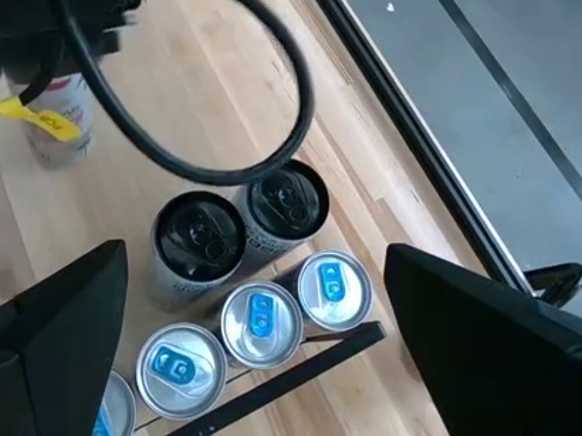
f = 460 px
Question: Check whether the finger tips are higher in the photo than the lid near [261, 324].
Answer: Yes.

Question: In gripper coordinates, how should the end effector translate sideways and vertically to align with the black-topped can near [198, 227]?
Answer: 2.6 cm to the left; 6.5 cm down.

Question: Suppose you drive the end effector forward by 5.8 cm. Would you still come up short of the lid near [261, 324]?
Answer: Yes.

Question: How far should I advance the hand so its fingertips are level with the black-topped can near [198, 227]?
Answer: Approximately 14.7 cm.

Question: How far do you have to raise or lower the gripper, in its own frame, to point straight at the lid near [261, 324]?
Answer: 12.3 cm down.

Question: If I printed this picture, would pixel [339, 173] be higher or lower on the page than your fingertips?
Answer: Higher.

